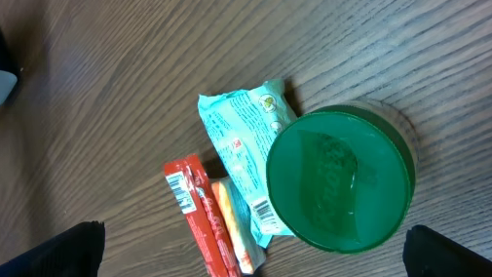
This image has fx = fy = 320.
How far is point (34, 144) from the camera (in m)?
0.423
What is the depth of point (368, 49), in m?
0.205
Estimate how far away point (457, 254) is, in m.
0.072
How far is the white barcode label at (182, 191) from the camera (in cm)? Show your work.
Actual span ≈ 3.3 cm
Edges: (173, 173), (192, 211)
Span in pixels = sqrt((192 - 173)^2 + (211 - 173)^2) = 42 px
Distance from the camera = focal length * actual span / span in pixels = 320 * 3.3 / 42 = 25.1 cm
